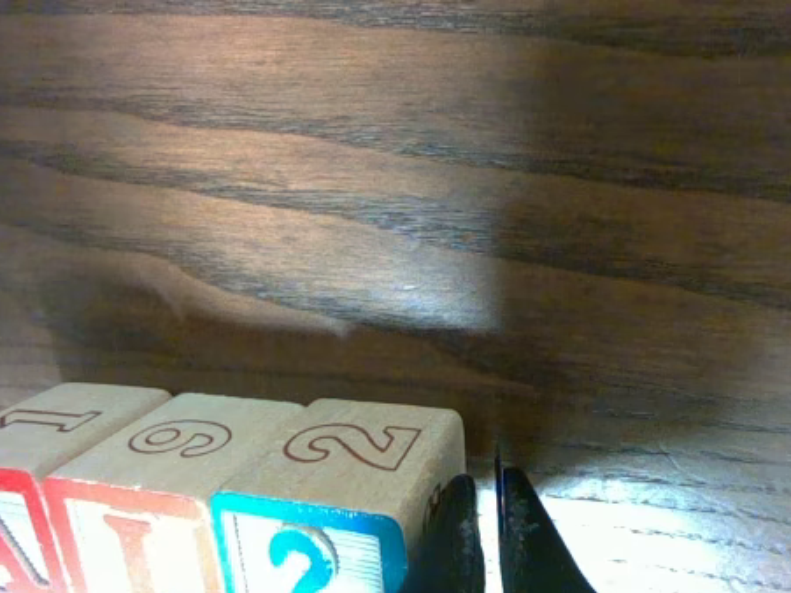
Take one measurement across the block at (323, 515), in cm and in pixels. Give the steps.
Real size ≈ 3.0 cm
Edge pixels: (212, 513), (426, 517)
Size in pixels = √((426 - 212)² + (517 - 513)²) = 214 px
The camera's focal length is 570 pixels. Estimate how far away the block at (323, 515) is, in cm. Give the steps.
Distance from the camera = focal length × real size / size in pixels = 570 × 3.0 / 214 = 8.0 cm
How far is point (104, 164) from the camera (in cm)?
10.3
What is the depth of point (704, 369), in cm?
8.8
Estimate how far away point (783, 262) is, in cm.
8.1
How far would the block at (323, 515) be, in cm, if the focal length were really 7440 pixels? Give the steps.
Distance from the camera = focal length × real size / size in pixels = 7440 × 3.0 / 214 = 104.3 cm
